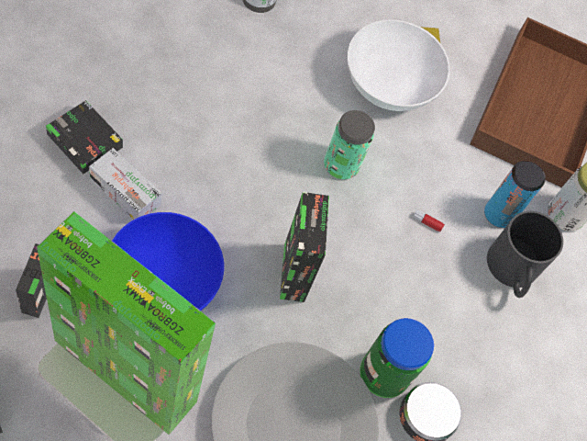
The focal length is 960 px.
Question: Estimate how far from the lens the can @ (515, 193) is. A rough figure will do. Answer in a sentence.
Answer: From the viewpoint of this photo, the can @ (515, 193) is 5 ft away.

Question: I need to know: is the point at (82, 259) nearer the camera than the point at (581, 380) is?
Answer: Yes.

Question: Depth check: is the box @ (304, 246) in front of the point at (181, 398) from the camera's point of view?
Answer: No.

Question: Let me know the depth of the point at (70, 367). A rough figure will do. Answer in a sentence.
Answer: Judging by eye, the point at (70, 367) is 4 ft from the camera.

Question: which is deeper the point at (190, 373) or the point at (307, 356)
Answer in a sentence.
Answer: For the point at (190, 373) versus the point at (307, 356), the deeper object is the point at (307, 356).

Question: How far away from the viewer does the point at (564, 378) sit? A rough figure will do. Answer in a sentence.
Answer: Measured from the camera, the point at (564, 378) is 5 ft away.

